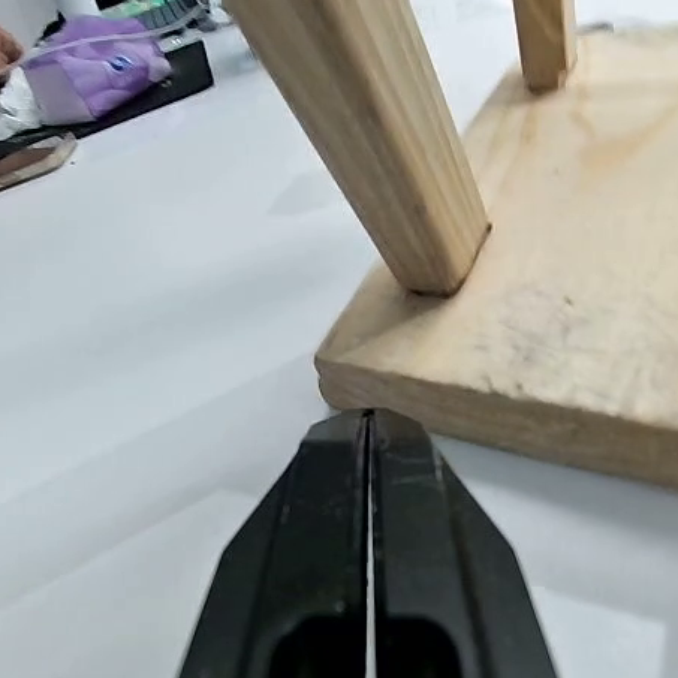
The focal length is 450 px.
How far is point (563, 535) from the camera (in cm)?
10.1
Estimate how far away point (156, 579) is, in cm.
11.9
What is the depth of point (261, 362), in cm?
16.4
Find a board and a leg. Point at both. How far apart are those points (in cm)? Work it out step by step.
Board: pixel (611, 340), depth ≈ 10.0 cm
Leg: pixel (347, 60), depth ≈ 8.7 cm
Difference across the image ≈ 7.8 cm
Depth difference = 10.0 - 8.7 = 1.3 cm
Distance = √(difference across the image² + depth difference²) = √(7.8² + 1.3²) = 7.9 cm
